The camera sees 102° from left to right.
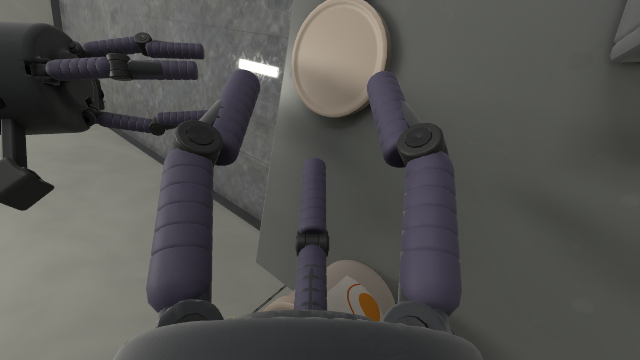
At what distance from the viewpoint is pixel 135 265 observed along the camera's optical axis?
1288 mm

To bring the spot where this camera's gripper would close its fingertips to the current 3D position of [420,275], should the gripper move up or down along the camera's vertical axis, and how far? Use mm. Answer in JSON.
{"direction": "down", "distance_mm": 46}

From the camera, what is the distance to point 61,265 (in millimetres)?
1201

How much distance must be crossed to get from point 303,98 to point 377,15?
0.341ft

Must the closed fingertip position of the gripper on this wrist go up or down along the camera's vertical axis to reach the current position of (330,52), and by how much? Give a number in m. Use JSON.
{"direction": "up", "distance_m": 0.100}

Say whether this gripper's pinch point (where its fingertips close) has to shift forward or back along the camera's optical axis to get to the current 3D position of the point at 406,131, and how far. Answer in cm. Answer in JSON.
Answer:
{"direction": "back", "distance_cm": 4.3}

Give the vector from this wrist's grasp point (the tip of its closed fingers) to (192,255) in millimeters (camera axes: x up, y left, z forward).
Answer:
(-43, 27, -66)

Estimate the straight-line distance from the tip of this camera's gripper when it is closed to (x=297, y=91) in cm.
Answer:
17.6

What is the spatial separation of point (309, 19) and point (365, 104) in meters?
0.104

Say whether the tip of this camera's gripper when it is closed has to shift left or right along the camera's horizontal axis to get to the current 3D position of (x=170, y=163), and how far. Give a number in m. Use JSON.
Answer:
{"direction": "left", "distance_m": 0.039}

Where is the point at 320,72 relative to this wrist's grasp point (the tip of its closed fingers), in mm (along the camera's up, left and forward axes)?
(84, -4, 139)

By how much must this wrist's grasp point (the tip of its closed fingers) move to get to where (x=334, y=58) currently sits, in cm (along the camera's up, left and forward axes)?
(9.3, -1.7, 12.7)

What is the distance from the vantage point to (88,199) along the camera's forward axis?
169.4cm

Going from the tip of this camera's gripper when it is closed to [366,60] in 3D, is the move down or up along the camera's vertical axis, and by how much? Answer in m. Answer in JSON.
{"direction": "up", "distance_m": 0.083}

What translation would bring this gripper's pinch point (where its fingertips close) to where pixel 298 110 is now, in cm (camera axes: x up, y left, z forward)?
(5.6, 2.2, 17.6)

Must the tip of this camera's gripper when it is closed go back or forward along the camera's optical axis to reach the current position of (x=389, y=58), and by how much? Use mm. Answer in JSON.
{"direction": "forward", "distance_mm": 104}

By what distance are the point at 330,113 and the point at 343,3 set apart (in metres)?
0.098

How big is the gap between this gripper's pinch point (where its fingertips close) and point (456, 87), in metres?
0.147

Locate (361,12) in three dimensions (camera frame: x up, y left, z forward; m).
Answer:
(0.148, -0.037, 0.231)

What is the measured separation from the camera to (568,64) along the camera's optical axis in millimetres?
171
